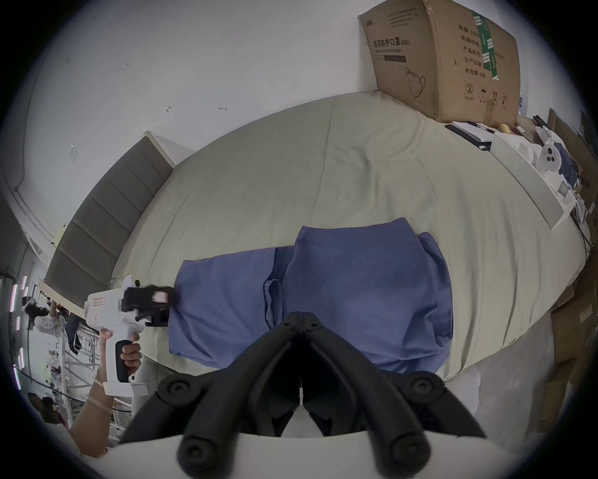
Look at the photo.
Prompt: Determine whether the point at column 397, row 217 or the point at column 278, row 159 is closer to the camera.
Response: the point at column 397, row 217

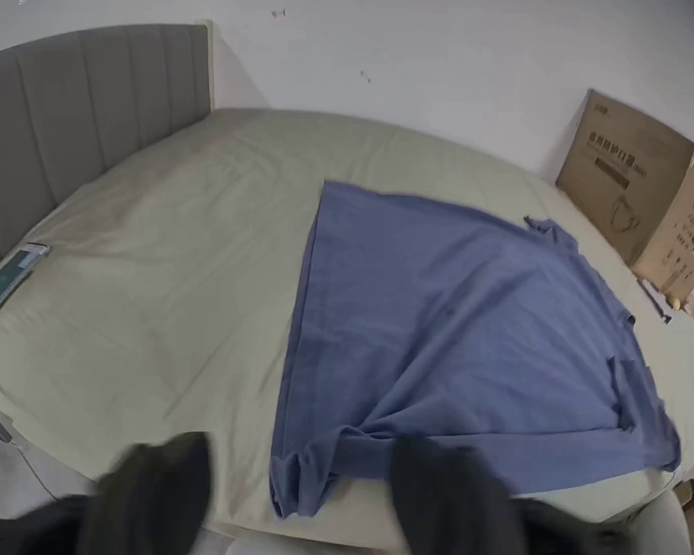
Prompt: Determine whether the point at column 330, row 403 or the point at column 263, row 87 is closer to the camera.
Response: the point at column 330, row 403

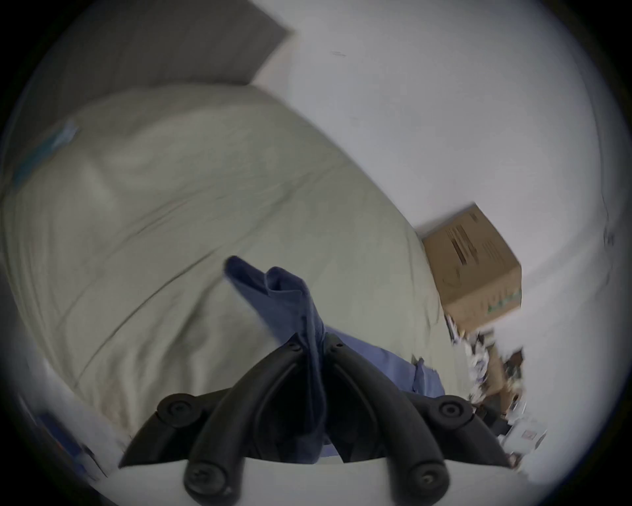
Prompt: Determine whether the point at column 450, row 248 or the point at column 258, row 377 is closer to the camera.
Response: the point at column 258, row 377

